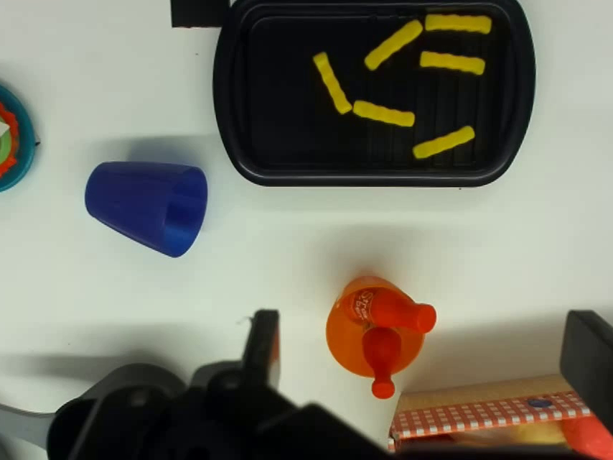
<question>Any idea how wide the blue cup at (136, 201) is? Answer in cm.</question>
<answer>6.6 cm</answer>
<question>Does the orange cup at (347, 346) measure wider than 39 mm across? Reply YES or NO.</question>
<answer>YES</answer>
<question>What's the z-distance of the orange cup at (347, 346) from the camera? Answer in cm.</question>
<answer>42.5 cm</answer>
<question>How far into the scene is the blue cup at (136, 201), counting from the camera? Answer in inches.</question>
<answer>16.2 in</answer>
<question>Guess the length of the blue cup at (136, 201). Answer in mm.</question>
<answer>99 mm</answer>
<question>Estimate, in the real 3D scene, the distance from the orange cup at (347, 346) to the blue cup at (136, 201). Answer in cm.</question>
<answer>20.1 cm</answer>
